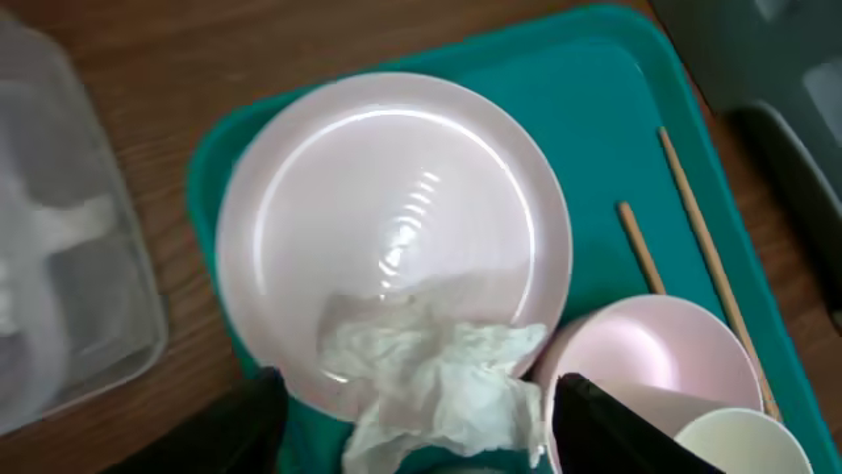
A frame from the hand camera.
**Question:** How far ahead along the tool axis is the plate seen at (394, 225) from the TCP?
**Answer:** Around 5.9 inches to go.

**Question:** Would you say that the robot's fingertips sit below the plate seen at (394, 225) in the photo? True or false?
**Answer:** True.

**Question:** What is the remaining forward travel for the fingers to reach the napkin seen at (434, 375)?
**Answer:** Roughly 4.1 inches ahead of the tips.

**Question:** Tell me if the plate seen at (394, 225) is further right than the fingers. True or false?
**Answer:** False

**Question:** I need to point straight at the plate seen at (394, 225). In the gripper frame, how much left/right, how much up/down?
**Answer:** Move 0.6 inches left and 1.1 inches down.

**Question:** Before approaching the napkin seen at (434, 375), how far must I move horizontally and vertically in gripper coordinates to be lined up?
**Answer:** Shift 0.3 inches right and 3.8 inches down.

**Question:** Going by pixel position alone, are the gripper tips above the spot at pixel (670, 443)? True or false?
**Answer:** True.

